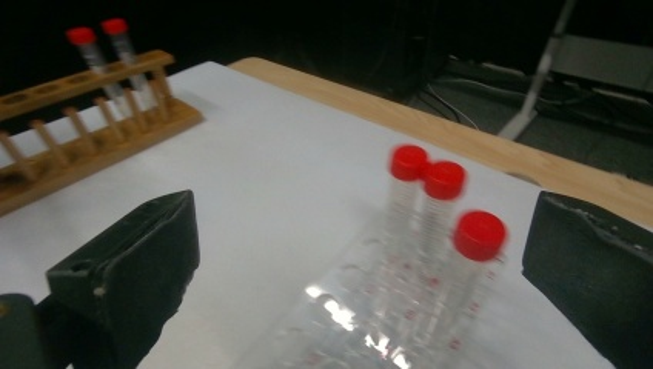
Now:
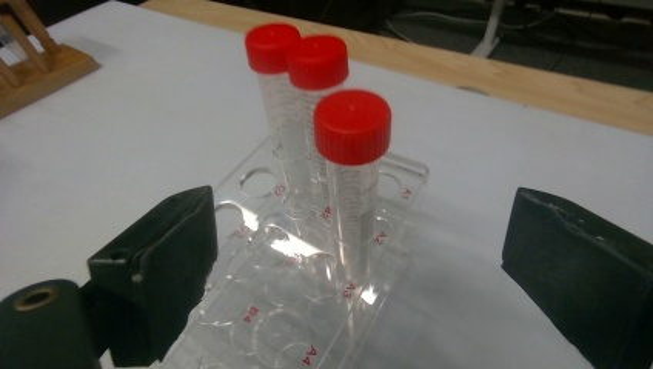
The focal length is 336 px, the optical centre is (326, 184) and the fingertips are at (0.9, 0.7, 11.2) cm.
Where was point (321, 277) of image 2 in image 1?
[414, 327]
